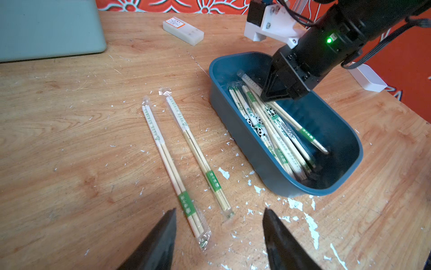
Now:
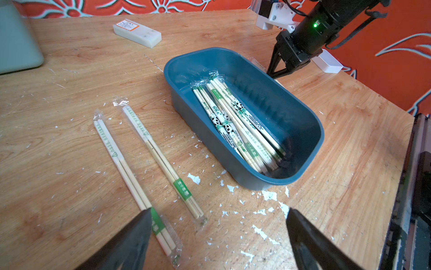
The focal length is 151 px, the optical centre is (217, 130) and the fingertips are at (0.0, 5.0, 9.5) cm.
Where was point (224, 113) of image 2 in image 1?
[256, 116]
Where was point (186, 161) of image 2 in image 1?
[217, 156]
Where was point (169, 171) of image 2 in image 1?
[202, 161]
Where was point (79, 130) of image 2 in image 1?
[129, 111]
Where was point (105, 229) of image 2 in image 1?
[145, 202]
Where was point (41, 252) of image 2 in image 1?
[95, 209]
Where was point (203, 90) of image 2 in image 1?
[238, 91]
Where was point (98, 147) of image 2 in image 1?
[143, 129]
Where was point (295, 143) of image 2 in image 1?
[327, 158]
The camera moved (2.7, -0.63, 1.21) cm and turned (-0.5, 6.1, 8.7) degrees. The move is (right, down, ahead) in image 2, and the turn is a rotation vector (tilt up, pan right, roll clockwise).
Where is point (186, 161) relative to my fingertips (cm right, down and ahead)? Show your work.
Same point in image 1: (217, 156)
Lens distortion: small
Without the rotation = (217, 156) rotated by (0.5, -6.1, -8.7) degrees = (205, 156)
Parallax in x = 205 - 186 = 19 px
Pixels from centre = 205 - 217 = -12 px
Depth = (focal length × move right - pixels from centre × move ahead) / parallax = (151 × 2.7 - (-12) × 1.21) / 19 = (407.7 - (-14.52)) / 19 = 422.22 / 19 = 22.2 cm
Right of the camera ≈ -4.6 cm
Down from the camera ≈ 4.2 cm
From the fingertips = (right, down, depth) - fingertips = (-4.6, 4.2, 22.2) - (0.0, 5.0, 9.5) = (-4.6, -0.8, 12.7) cm
Between the fingers? no
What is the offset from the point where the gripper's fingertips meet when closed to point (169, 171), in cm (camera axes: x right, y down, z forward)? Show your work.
Same point in image 1: (202, 161)
Lens distortion: small
Without the rotation = (202, 161) rotated by (0.5, -6.1, -8.7) degrees = (191, 163)
Parallax in x = 191 - 169 = 22 px
Pixels from centre = 191 - 217 = -26 px
Depth = (focal length × move right - pixels from centre × move ahead) / parallax = (151 × 2.7 - (-26) × 1.21) / 22 = (407.7 - (-31.46)) / 22 = 439.16 / 22 = 20.0 cm
Right of the camera ≈ -6.4 cm
Down from the camera ≈ 5.0 cm
From the fingertips = (right, down, depth) - fingertips = (-6.4, 5.0, 20.0) - (0.0, 5.0, 9.5) = (-6.4, 0.0, 10.5) cm
Between the fingers? no
